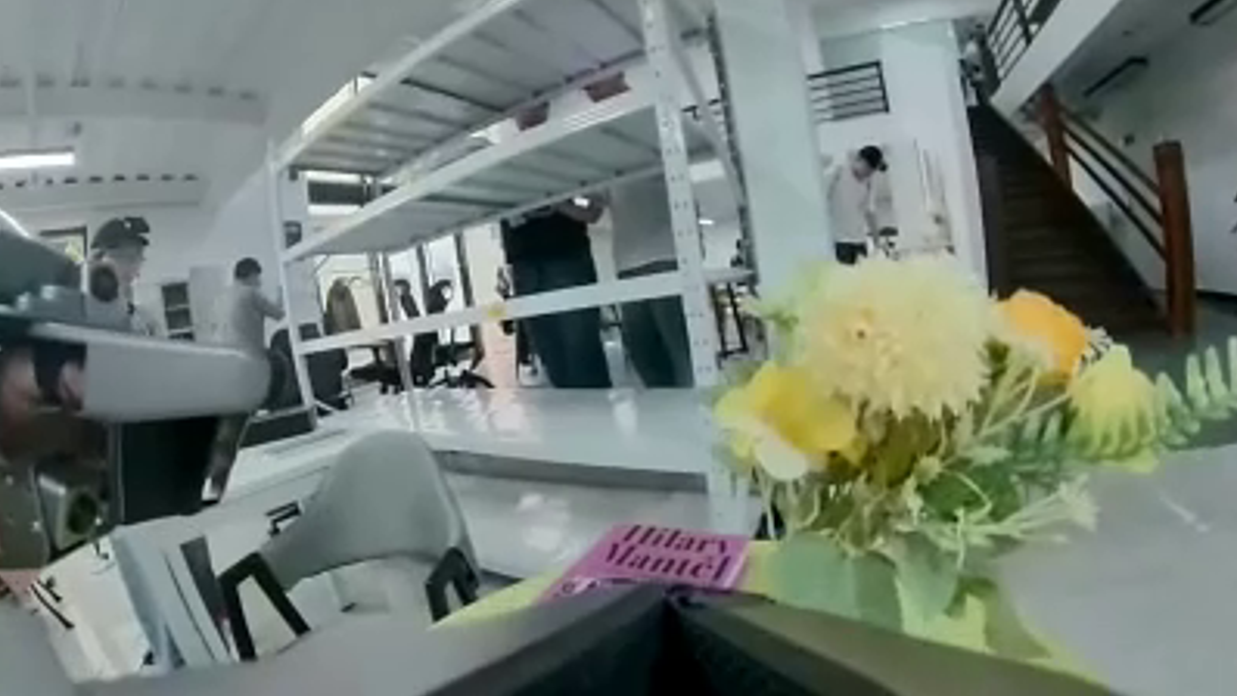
the yellow bloom at [781, 424] grasp width (centimeters): 3.9
the yellow bloom at [781, 424] distance from lens (centimeters): 15.5
